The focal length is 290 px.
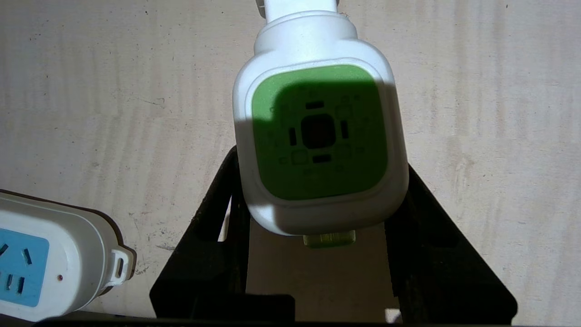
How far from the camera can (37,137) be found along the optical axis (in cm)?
17.9

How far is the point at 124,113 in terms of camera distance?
0.17m

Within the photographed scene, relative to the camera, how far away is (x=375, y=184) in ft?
0.27

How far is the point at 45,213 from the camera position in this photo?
15.5cm

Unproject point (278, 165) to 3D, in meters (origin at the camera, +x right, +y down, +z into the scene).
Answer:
(-0.003, 0.000, 0.083)

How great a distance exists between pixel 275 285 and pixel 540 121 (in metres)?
0.17

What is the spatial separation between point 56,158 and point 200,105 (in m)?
0.10

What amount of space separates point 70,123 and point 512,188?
0.25m

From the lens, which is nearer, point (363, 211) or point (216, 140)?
point (363, 211)

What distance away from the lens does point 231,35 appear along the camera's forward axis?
0.16 metres

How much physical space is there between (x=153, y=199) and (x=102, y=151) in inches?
1.70

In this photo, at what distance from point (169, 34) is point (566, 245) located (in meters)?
0.24

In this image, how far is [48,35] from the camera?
0.17 meters

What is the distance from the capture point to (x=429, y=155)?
0.16 m

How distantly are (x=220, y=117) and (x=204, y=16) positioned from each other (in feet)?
0.19

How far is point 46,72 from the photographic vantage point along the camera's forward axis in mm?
173

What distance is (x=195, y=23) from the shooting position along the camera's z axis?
0.538ft

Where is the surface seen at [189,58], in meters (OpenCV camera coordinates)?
(-0.056, -0.061, 0.165)

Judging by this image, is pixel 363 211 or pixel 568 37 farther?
pixel 568 37

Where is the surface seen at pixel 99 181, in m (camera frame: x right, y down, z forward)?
(-0.114, 0.010, 0.176)

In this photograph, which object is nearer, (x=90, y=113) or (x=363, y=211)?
(x=363, y=211)
